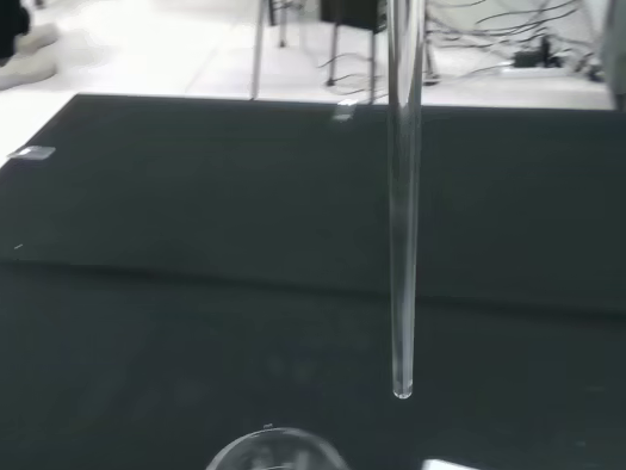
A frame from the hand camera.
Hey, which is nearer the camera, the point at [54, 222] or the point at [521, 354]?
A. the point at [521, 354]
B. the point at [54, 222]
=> A.
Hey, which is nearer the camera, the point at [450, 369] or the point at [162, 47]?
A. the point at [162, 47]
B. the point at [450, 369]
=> B.
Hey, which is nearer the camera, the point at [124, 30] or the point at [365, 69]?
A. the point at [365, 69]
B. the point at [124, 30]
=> A.
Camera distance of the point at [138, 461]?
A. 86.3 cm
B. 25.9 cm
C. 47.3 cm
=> C.
